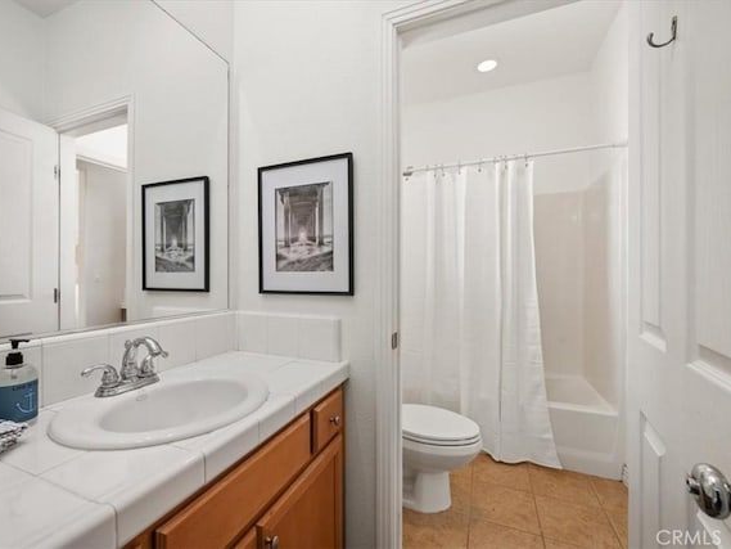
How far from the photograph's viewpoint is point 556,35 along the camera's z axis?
210 centimetres

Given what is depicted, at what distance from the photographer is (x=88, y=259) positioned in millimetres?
961

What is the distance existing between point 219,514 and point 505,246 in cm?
204

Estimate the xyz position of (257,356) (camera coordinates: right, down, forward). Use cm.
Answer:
(-42, 32, 131)

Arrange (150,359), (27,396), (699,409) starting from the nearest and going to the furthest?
1. (699,409)
2. (27,396)
3. (150,359)

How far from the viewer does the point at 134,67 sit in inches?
42.9

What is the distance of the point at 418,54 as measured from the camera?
2245 millimetres

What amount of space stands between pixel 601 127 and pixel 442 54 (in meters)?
1.14

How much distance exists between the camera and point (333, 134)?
4.14 feet

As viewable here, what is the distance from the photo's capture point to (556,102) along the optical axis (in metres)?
2.59

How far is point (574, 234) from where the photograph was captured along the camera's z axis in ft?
8.40

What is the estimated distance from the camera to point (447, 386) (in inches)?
88.5

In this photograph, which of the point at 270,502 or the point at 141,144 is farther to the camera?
the point at 141,144

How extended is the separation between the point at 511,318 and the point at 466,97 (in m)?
1.82

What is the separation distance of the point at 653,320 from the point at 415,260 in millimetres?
1688

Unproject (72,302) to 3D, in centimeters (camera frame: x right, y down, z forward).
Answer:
(-82, 8, 92)

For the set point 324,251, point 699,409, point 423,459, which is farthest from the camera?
point 423,459

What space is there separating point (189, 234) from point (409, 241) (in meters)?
1.49

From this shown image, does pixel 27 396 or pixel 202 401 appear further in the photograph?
pixel 202 401

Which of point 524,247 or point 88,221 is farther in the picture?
point 524,247

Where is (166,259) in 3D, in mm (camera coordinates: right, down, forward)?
(-751, -58, 1249)

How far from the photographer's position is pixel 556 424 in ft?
6.74

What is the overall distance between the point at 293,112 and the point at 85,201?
771 millimetres
